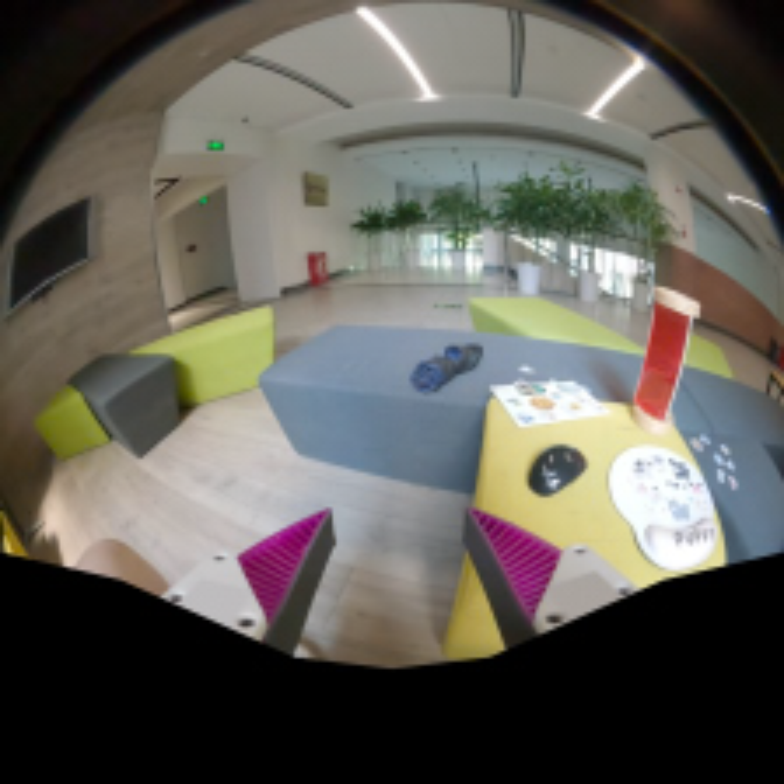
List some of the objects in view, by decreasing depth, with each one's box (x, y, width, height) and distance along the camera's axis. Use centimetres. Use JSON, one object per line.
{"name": "potted green plant", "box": [350, 203, 38, 67], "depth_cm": 563.7}
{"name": "potted green plant", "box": [385, 200, 42, 66], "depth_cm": 545.4}
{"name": "potted green plant", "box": [427, 186, 59, 80], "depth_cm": 514.5}
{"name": "red fire extinguisher box", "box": [308, 252, 21, 35], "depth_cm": 486.8}
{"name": "potted green plant", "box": [494, 172, 66, 122], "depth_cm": 297.6}
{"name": "yellow ottoman", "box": [133, 308, 140, 98], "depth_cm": 141.0}
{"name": "lime green bench", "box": [35, 308, 238, 150], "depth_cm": 141.0}
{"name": "lime green bench", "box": [469, 298, 263, 80], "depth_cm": 118.9}
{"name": "dark blue rolled cloth", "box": [410, 357, 45, 35], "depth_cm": 67.0}
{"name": "black computer mouse", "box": [528, 444, 60, 53], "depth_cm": 33.8}
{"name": "yellow ottoman", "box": [444, 399, 280, 263], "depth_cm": 29.8}

